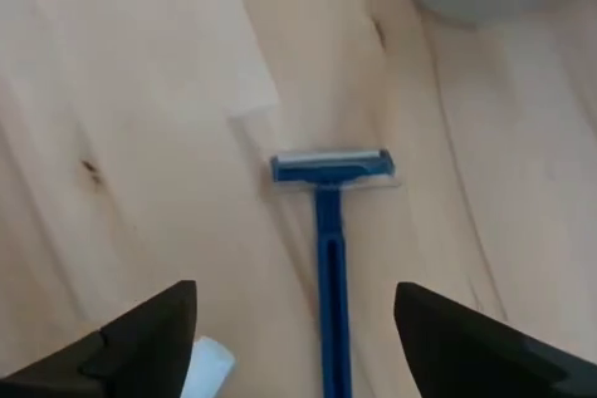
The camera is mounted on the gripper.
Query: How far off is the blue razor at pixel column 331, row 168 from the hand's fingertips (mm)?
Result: 54 mm
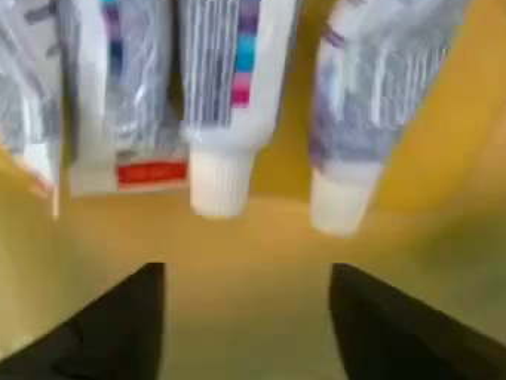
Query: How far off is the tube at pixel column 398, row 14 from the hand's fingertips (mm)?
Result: 64 mm
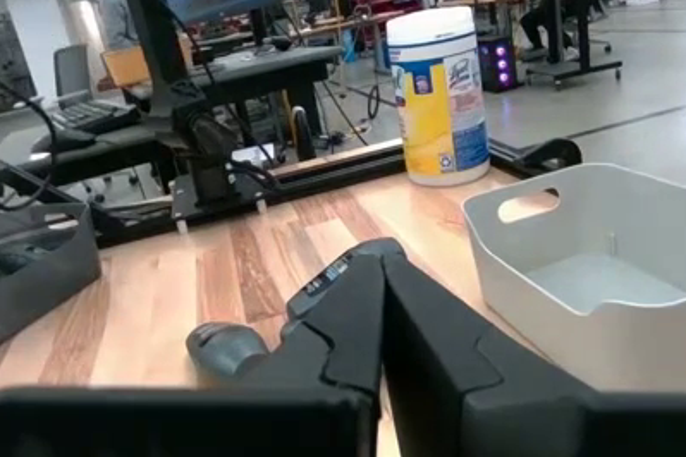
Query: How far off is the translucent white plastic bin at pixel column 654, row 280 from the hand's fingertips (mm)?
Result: 398 mm
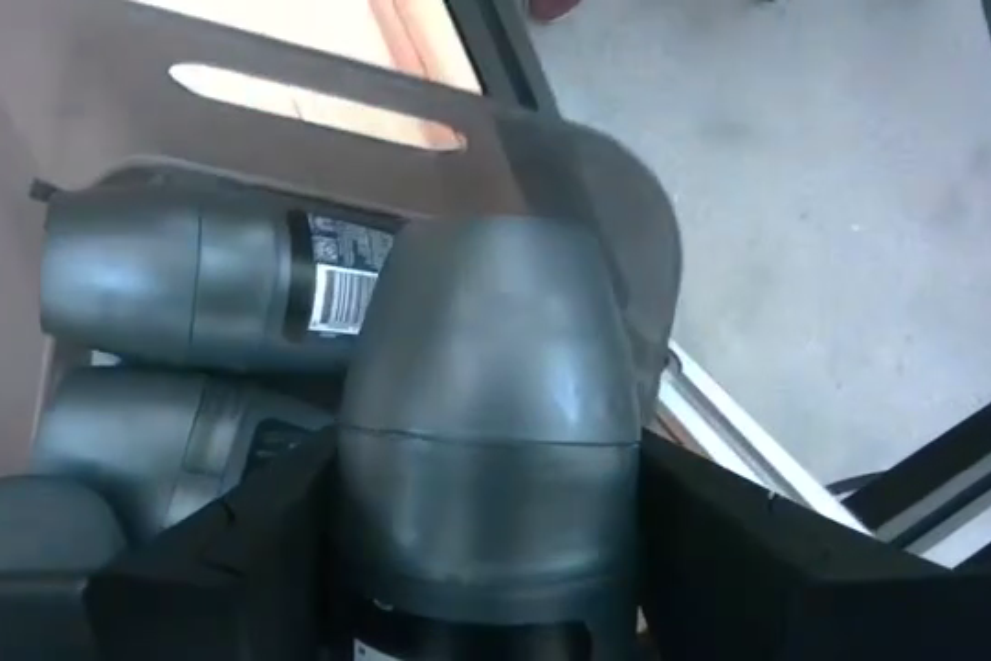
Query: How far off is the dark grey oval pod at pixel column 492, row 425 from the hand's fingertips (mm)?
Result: 31 mm
